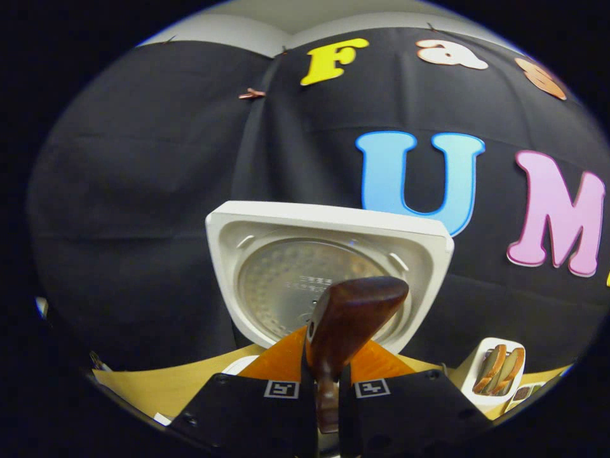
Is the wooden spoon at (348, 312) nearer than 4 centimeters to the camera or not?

nope

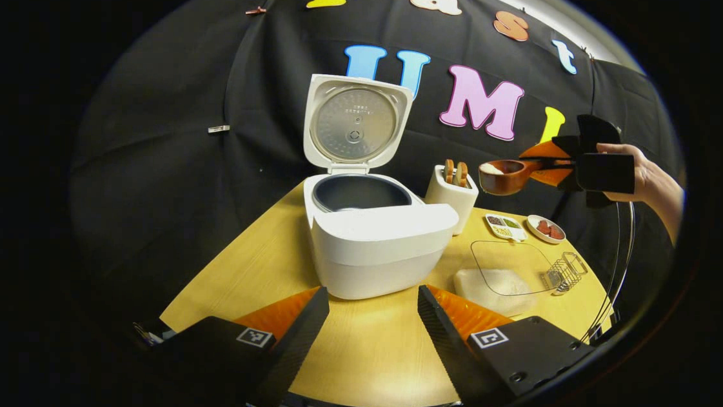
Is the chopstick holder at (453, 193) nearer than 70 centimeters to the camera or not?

yep

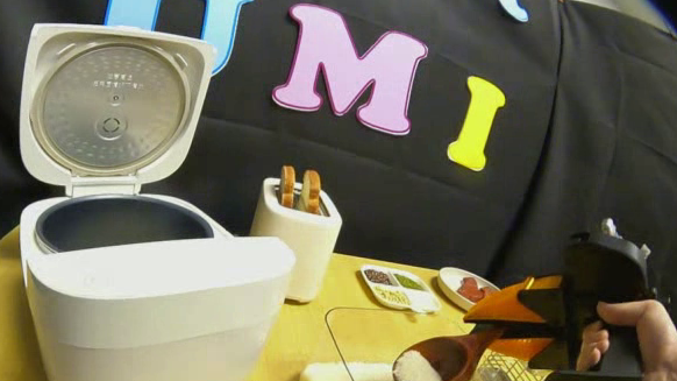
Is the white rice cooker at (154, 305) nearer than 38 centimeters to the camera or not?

yep

